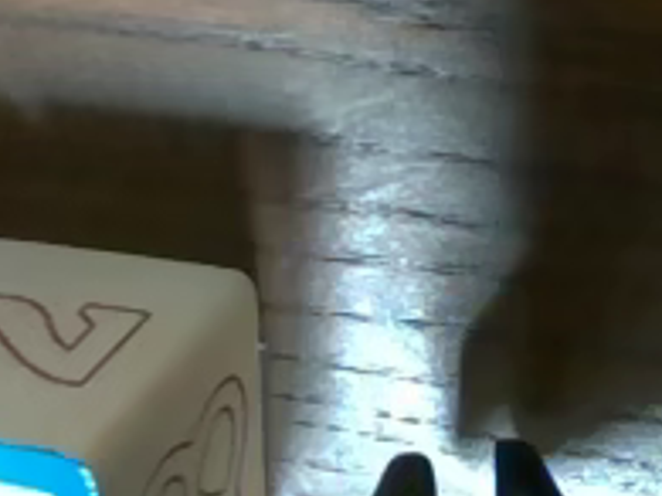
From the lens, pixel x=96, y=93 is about 0.103 m away.
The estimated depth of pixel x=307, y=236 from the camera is 0.102 m.
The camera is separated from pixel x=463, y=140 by 0.093 m.
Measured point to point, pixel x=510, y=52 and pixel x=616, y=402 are 0.033 m apart.
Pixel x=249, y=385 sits 0.106 m from the camera.
